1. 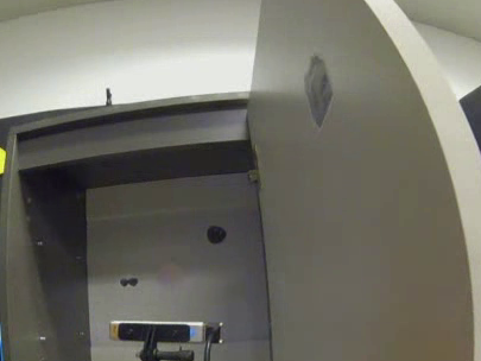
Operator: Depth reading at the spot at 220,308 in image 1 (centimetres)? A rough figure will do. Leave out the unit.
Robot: 66
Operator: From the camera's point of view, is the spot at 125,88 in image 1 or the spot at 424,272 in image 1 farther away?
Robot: spot at 125,88 in image 1
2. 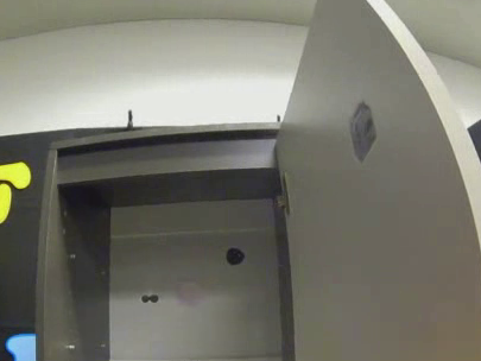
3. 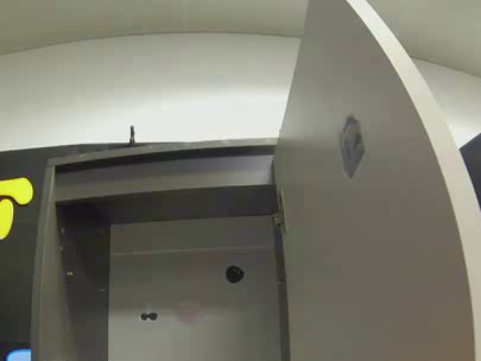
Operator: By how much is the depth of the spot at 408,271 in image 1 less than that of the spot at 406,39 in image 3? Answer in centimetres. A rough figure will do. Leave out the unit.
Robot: 144
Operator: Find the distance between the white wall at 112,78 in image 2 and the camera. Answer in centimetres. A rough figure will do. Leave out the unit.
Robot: 127
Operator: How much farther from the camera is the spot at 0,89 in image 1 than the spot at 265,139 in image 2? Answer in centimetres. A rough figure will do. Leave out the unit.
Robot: 54
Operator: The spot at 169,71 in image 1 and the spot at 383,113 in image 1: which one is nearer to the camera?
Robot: spot at 383,113 in image 1
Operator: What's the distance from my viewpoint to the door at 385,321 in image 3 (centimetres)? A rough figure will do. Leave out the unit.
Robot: 17
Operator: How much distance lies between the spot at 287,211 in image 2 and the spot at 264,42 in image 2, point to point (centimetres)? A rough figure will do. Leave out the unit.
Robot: 124
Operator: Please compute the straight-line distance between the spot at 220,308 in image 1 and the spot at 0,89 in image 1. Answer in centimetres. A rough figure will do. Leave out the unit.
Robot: 108
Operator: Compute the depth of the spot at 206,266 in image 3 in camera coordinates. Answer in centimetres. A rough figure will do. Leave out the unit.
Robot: 73
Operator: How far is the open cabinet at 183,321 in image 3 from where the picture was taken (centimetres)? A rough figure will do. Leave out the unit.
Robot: 67
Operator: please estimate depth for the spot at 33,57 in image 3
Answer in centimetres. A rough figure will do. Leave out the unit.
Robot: 140
